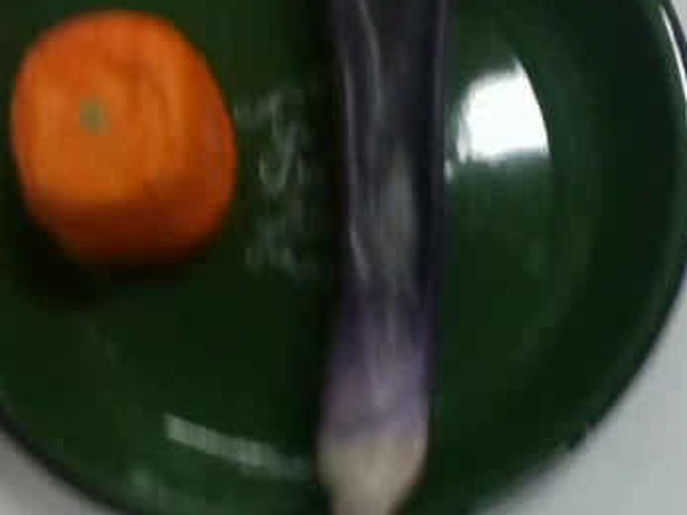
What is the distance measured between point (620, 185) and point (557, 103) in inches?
1.26

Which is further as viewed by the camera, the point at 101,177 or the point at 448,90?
the point at 448,90

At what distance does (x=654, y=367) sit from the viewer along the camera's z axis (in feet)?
1.131

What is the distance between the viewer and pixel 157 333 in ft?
1.135

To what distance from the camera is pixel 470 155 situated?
14.09 inches

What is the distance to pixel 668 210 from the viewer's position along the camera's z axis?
0.337m

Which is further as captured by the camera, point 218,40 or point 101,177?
point 218,40

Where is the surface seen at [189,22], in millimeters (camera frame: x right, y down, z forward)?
(-46, -70, 366)

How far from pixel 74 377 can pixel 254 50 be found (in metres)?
0.110

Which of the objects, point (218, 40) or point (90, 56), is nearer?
point (90, 56)

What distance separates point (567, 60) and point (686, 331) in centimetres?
8.9

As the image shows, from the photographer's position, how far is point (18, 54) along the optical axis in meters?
0.357

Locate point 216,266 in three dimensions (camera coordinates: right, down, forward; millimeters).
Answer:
(-37, 3, 351)

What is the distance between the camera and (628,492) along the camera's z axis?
1.105 ft

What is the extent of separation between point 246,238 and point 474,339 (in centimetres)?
7.3

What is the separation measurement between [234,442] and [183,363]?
27mm

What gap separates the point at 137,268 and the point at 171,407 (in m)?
0.042

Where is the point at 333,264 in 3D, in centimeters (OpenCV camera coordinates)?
(-0.3, 0.2, 34.7)

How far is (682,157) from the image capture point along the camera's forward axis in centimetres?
33.7

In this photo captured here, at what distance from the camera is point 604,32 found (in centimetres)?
35.5

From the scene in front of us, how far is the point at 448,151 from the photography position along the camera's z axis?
1.175ft
